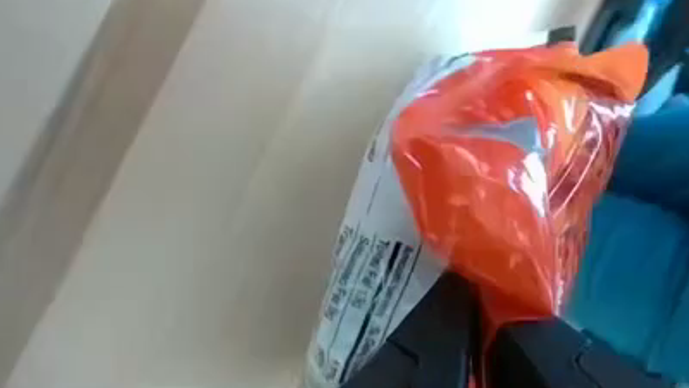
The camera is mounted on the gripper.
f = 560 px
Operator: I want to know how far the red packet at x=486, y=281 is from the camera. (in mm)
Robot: 88 millimetres.
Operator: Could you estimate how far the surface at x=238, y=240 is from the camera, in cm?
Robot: 13.5 centimetres.
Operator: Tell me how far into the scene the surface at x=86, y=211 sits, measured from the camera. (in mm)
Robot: 112 millimetres.
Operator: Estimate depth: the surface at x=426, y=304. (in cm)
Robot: 8.9 centimetres.
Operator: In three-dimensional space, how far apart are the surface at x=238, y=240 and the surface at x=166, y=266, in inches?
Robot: 0.7 inches.
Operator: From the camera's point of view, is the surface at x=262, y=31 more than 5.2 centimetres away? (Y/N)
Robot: Y.
